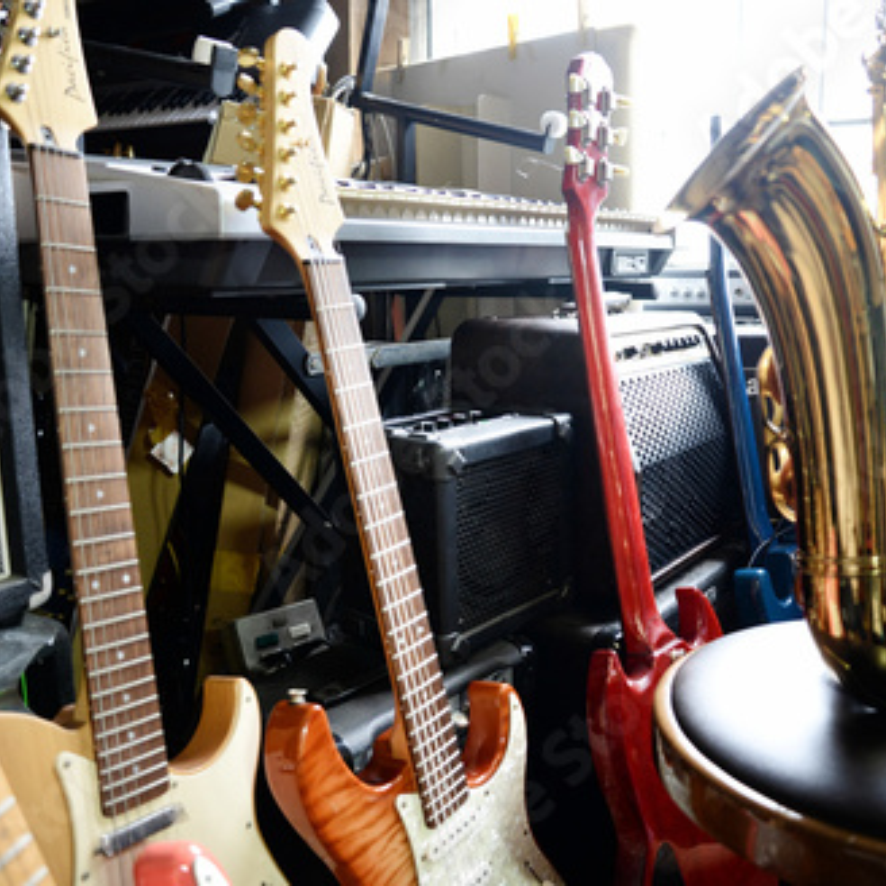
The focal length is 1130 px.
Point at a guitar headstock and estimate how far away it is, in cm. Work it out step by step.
Position in the image: (290, 149)
Opposite edges: (274, 36), (303, 260)
Apparent span = sqrt((303 - 274)^2 + (260 - 36)^2) = 226 px
True span: about 19.0 cm
Depth = focal length * true span / apparent span = 1130 * 19.0 / 226 = 95.0 cm
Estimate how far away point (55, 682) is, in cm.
84.1
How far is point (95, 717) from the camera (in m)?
0.775
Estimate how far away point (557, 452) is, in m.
1.242
